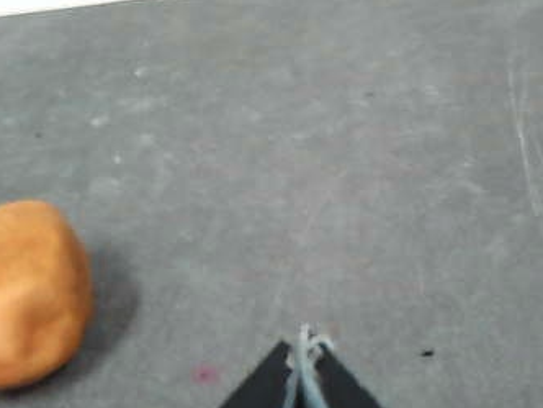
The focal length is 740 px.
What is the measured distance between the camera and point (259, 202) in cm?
40.2

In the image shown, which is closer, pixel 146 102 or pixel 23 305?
pixel 23 305

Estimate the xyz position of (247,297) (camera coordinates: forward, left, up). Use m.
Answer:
(0.336, 0.011, -0.043)

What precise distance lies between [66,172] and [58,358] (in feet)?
0.62

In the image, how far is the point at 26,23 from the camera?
2.385 ft

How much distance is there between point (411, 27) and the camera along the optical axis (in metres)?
0.59

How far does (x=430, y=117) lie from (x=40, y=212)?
0.814ft

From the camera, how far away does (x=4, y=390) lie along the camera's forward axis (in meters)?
0.31

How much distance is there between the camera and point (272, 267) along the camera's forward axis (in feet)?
1.15

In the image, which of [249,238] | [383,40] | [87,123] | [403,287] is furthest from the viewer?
[383,40]

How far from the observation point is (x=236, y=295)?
0.34m

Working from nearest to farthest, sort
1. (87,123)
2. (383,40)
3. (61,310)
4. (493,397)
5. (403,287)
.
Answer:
(493,397) → (61,310) → (403,287) → (87,123) → (383,40)

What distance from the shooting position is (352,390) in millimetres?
108

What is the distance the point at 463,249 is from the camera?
0.34 meters

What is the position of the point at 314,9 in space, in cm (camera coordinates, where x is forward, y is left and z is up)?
(66.1, -3.9, 17.4)

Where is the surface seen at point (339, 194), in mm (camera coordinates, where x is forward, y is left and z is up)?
(398, -37, 5)

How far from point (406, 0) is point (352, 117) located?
22.4cm

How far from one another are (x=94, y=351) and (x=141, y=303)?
0.105ft

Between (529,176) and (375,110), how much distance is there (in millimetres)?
123

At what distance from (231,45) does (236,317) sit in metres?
0.34

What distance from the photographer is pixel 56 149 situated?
1.603 ft

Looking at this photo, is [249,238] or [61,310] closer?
[61,310]

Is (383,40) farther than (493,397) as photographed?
Yes
